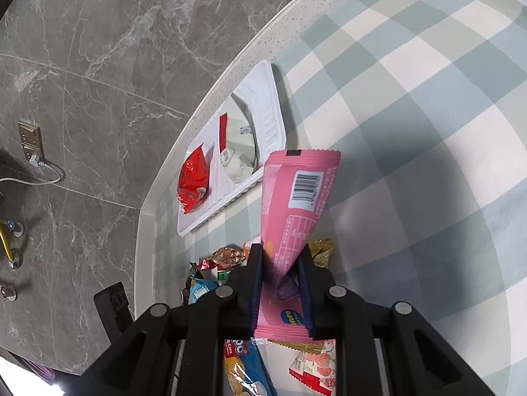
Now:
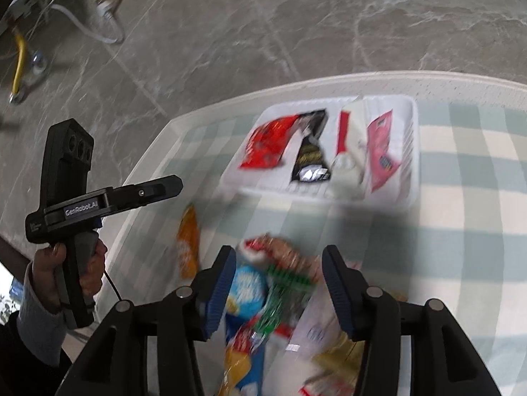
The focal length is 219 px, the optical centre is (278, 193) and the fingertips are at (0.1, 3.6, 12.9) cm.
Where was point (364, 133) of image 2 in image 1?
[243, 118]
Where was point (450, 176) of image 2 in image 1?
[324, 91]
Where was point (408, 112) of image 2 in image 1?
[266, 73]
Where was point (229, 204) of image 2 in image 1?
[195, 244]
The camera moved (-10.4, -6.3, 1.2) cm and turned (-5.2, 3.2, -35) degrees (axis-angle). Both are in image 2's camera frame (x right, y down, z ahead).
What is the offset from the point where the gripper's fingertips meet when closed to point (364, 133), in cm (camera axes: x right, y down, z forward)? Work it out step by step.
Same point in image 1: (243, 118)
Lens distortion: too large to triangulate
Estimated depth ≈ 27.3 cm
Right of the camera ≈ 11.7 cm
Down from the camera ≈ -8.1 cm
From the fingertips = (right, down, depth) - fingertips = (11.7, -8.1, 27.3) - (0.1, 3.6, 12.9) = (11.6, -11.7, 14.4) cm
Between the fingers? no
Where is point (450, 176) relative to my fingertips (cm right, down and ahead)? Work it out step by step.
Same point in image 1: (324, 91)
Lens distortion: too large to triangulate
Estimated depth ≈ 19.8 cm
Right of the camera ≈ 20.3 cm
Down from the camera ≈ -2.0 cm
From the fingertips = (right, down, depth) - fingertips = (20.3, -2.0, 19.8) - (0.1, 3.6, 12.9) = (20.2, -5.6, 6.9) cm
Between the fingers? no
